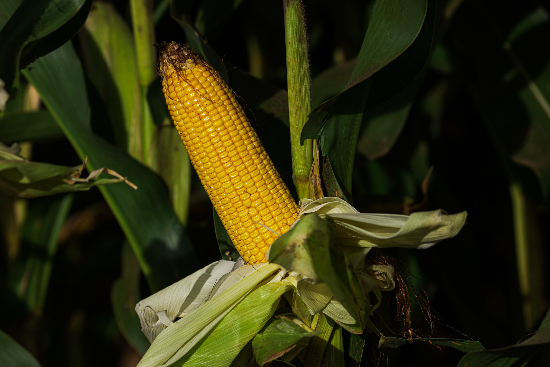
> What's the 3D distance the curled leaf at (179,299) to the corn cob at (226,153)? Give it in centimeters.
Approximately 9.9 centimeters.
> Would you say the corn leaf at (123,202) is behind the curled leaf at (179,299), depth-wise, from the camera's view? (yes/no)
Yes.
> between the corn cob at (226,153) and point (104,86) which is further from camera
Point (104,86).
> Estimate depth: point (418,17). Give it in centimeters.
Approximately 23.1 centimeters.
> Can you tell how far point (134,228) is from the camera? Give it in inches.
Approximately 14.6 inches.
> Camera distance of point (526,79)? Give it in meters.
Approximately 0.497 meters.
